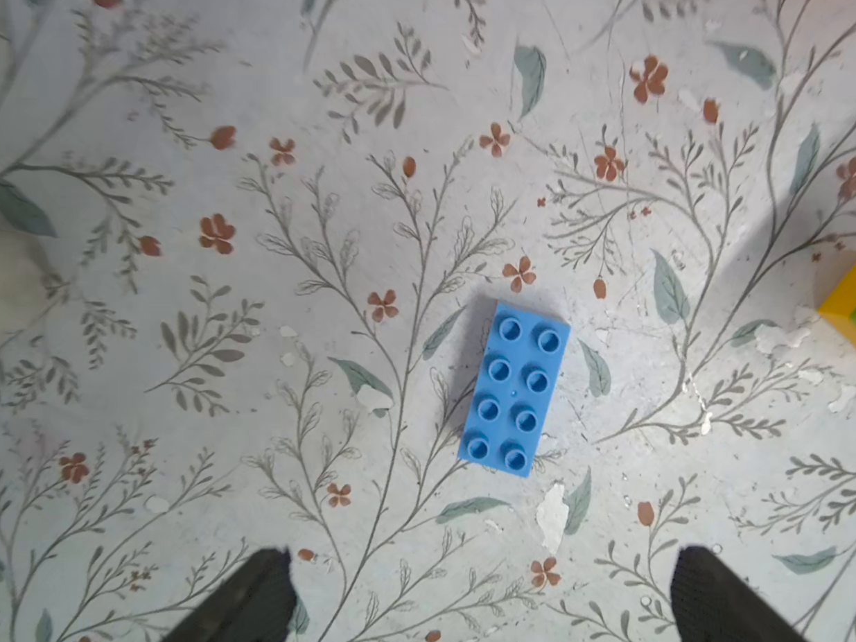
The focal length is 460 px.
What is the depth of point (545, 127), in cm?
19.2
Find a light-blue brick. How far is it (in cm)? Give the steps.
Pixel: (513, 387)
Opposite edges: (491, 468), (535, 312)
Size in pixels = √((535 - 491)² + (468 - 312)²) = 162 px
Physical size ≈ 6.4 cm
Distance from the camera = focal length · physical size / size in pixels = 460 · 6.4 / 162 = 18.2 cm
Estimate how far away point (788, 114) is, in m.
0.19
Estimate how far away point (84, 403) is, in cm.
21.4
